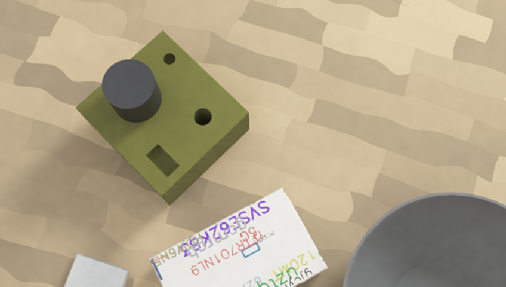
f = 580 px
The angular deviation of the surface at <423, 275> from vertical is 90 deg.
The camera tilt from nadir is 15 deg.
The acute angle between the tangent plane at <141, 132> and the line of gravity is 90 deg.
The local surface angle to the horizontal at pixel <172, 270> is 0 deg.
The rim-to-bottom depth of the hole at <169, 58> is 0.8 centimeters.
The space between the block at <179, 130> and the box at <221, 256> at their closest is 3.1 centimeters.
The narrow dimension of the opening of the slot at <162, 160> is 1.1 centimeters.
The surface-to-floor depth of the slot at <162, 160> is 0.7 centimeters.
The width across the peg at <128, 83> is 3.3 centimeters.
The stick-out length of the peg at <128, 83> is 2.8 centimeters.
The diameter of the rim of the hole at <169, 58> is 0.8 centimeters.
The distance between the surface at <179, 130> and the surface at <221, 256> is 8.6 centimeters.
